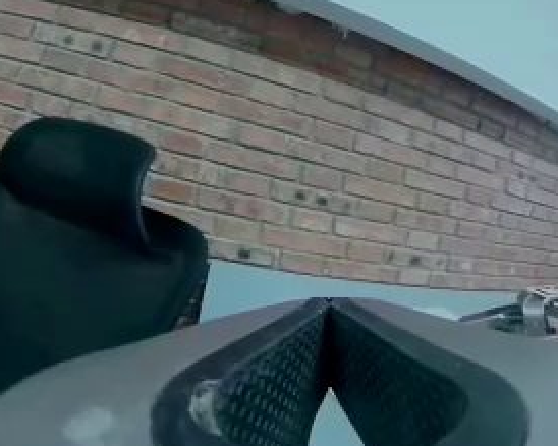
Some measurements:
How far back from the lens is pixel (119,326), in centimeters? Approximately 45.8 cm.
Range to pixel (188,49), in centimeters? About 67.6 cm.
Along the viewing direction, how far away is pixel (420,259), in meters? 0.909 m, roughly.
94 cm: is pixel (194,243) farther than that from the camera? no
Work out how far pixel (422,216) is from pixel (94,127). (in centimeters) 86.6 cm
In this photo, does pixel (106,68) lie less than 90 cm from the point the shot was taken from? yes
